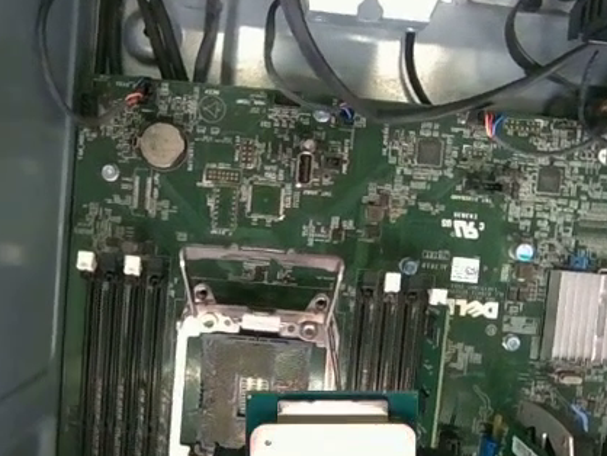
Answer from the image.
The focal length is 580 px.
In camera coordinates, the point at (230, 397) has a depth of 27.1 cm.
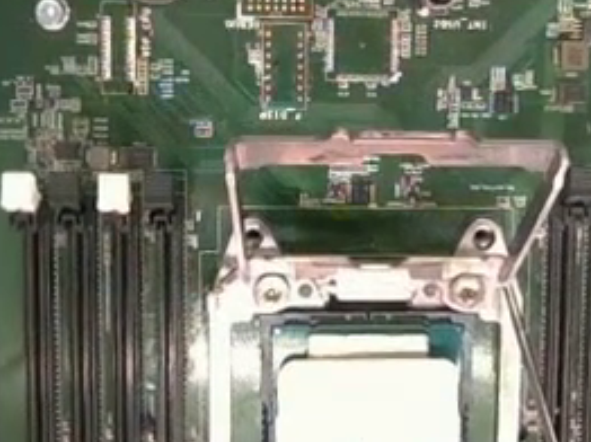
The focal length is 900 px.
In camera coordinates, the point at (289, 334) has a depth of 21.8 cm.
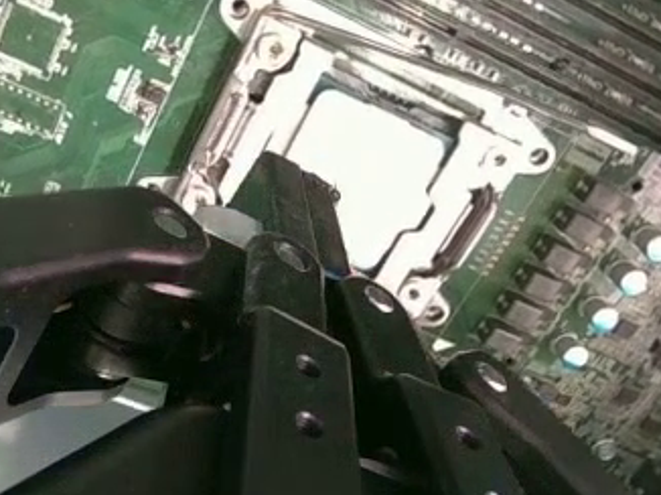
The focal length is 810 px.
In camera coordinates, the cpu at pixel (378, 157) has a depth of 22.3 cm.
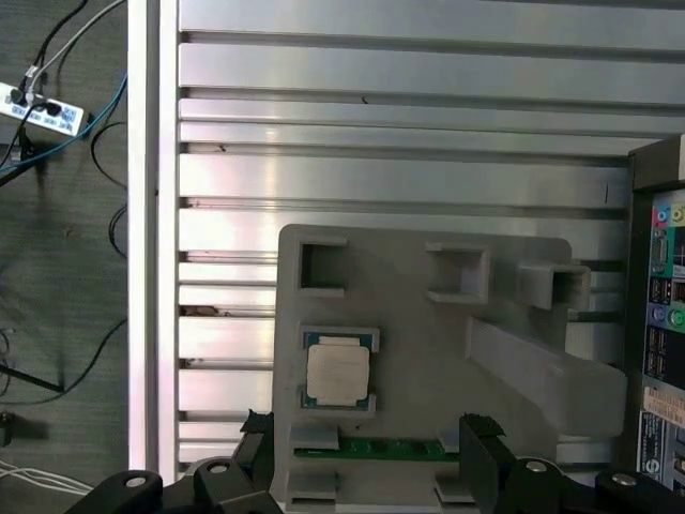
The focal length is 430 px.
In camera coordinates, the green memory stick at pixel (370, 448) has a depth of 30.1 cm.
